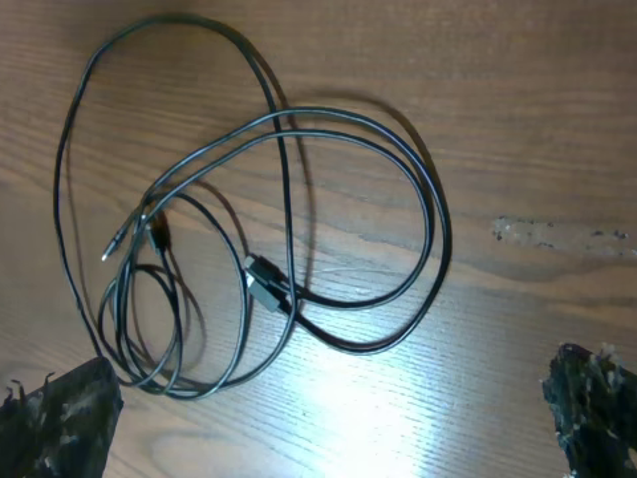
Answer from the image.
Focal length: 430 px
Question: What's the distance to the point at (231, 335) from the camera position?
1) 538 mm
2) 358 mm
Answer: 2)

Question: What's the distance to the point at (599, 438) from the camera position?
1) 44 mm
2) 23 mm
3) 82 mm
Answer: 3)

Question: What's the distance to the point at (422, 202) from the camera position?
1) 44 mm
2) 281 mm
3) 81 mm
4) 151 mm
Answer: 2)

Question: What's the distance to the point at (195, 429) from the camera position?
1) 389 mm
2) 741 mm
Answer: 1)

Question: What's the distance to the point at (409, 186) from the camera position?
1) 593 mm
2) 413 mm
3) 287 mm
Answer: 3)

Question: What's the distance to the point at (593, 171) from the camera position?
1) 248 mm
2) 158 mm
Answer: 1)

